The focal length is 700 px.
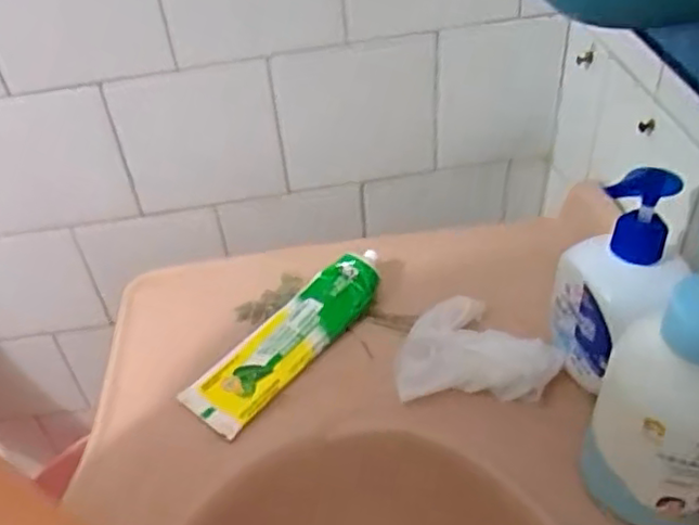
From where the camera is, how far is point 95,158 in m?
0.650

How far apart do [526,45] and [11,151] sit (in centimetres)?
47.6

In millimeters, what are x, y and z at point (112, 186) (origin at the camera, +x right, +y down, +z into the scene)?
(-233, -75, 671)

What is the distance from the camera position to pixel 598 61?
59.9cm

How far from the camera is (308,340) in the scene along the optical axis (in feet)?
1.749

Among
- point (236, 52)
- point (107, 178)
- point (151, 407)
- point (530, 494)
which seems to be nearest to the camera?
point (530, 494)

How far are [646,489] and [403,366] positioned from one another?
0.175 meters

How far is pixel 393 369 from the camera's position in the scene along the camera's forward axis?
518 mm

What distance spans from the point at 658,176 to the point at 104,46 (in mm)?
431

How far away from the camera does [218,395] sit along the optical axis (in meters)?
0.507

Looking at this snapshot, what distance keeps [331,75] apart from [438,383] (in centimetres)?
29.3

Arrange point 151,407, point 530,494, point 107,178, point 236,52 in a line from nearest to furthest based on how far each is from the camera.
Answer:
1. point 530,494
2. point 151,407
3. point 236,52
4. point 107,178

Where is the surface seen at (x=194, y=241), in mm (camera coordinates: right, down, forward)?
(-161, -22, 715)

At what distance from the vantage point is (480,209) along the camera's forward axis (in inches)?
29.04

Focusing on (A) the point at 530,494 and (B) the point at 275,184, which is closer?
(A) the point at 530,494

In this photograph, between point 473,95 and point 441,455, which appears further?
point 473,95

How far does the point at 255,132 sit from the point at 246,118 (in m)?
0.018

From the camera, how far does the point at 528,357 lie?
0.509 m

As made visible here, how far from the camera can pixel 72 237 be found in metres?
0.699

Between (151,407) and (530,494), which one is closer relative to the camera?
(530,494)

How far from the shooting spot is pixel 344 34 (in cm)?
60.3

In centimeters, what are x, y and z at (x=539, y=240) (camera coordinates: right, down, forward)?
(16.3, -1.9, 61.8)

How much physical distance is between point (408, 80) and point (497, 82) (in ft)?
0.279
